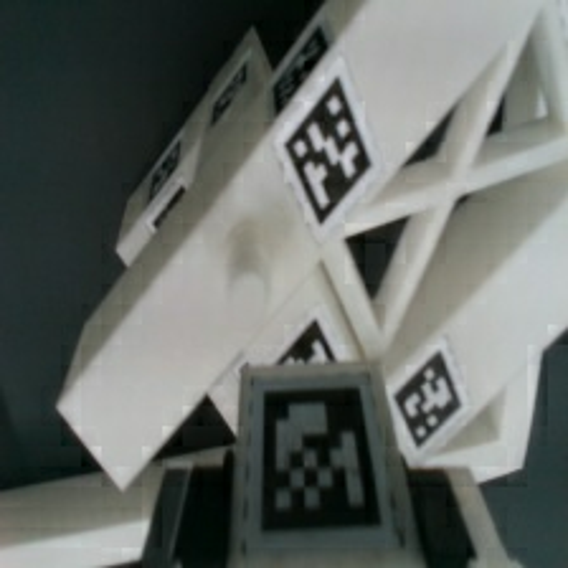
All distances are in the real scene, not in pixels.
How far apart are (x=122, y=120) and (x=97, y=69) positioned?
1.8 cm

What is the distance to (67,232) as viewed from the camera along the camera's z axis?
0.23 metres

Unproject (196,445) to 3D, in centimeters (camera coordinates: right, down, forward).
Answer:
(-6.5, 6.6, 28.5)

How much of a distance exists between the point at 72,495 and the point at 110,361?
179 mm

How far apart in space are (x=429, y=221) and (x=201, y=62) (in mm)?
129

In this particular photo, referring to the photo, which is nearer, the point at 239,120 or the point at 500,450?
the point at 239,120

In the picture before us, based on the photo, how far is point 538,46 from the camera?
135 mm

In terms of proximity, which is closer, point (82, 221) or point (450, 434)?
point (450, 434)

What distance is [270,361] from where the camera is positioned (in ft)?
0.50

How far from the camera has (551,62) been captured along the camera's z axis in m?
0.13

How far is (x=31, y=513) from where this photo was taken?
0.28 metres

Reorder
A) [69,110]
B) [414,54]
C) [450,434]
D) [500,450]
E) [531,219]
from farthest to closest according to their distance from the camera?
[500,450], [69,110], [450,434], [531,219], [414,54]

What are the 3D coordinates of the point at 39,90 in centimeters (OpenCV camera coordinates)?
(-13.0, -5.6, 21.0)

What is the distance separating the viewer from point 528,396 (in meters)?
0.26

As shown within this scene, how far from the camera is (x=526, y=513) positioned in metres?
0.33

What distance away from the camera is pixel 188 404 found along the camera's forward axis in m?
0.15

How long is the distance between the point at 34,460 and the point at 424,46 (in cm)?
29.2

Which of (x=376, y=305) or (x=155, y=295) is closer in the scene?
(x=155, y=295)

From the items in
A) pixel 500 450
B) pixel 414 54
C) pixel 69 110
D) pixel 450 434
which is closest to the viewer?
pixel 414 54

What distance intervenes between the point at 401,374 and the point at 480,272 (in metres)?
0.04

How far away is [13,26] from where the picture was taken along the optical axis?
0.20 metres

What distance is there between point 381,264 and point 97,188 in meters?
0.17

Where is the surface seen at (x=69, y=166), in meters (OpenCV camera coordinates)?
(-0.121, -0.035, 0.222)
